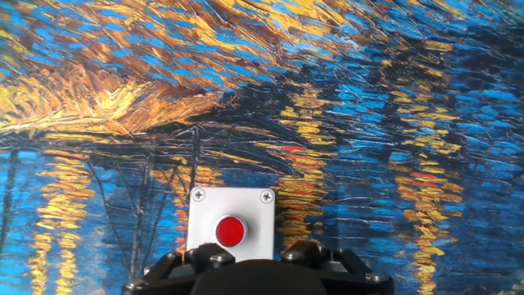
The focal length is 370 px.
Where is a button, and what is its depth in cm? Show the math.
Position in the image: (230, 233)
Opposite edges: (230, 216), (230, 247)
Size in the image = 247 − 216 = 31 px
Real size ≈ 2.3 cm
Distance from the camera = focal length × real size / size in the image = 370 × 2.3 / 31 = 27.5 cm
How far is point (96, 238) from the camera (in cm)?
36.9
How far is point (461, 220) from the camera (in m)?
0.374
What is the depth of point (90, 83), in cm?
39.0
